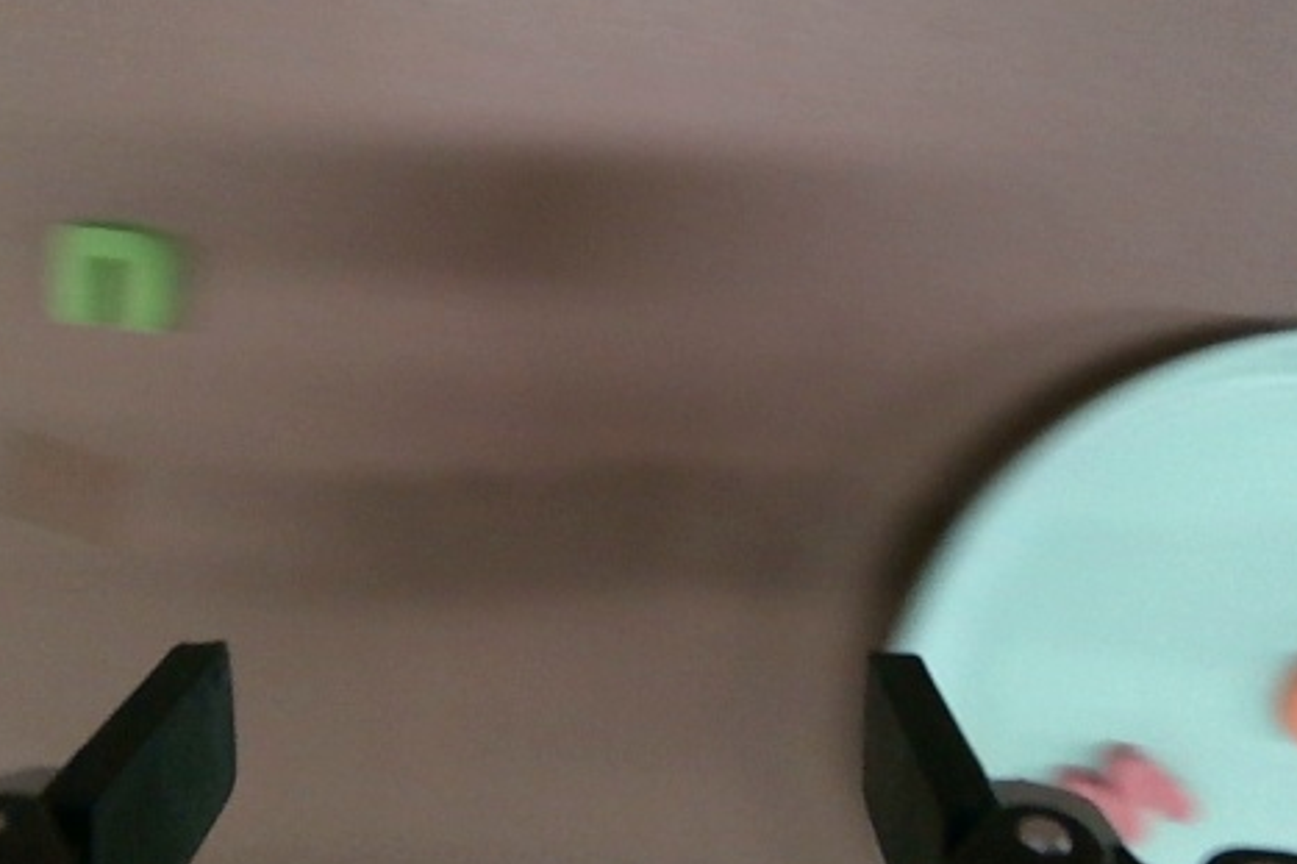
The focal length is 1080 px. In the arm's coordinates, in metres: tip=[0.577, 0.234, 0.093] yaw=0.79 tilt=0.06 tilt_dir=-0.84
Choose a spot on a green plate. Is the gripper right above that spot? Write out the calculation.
Green plate: at (1273, 498)
Going straight down, the gripper lands at: (581, 457)
Offset right in the image ≈ 0.167 m
Offset up in the image ≈ -0.011 m
Image right, in the arm's axes = (cos(yaw), sin(yaw)) = (cos(0.79), sin(0.79)) = (0.704, 0.710)
Image up, in the arm's axes = (-sin(yaw), cos(yaw)) = (-0.710, 0.704)
Move = offset right × image right + offset up × image up = 0.167 × (0.704, 0.710) + (-0.011) × (-0.710, 0.704) = (0.125, 0.111) m
Target = tip + move = (0.577, 0.234) + (0.125, 0.111) = (0.702, 0.345) m
Length of the move = √(0.125² + 0.111²) = 0.167 m
Lined up (within 0.02 m)? 0.167 ≥ 0.02, so no
